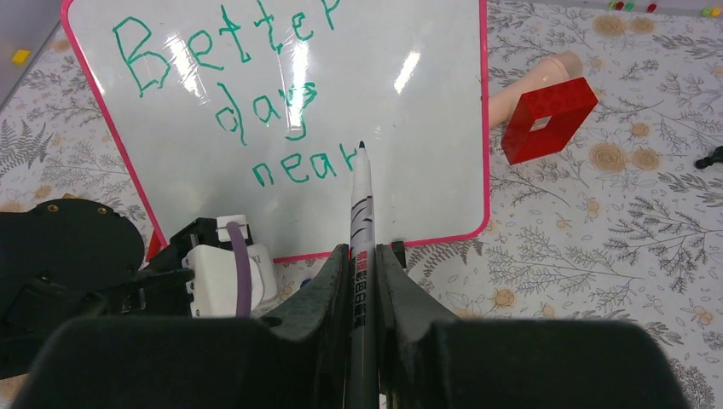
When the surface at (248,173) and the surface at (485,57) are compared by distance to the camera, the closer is the surface at (485,57).
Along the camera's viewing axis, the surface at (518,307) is 38.0 cm out.
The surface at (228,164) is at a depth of 35.7 cm.
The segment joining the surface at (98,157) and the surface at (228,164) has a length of 28.9 cm.
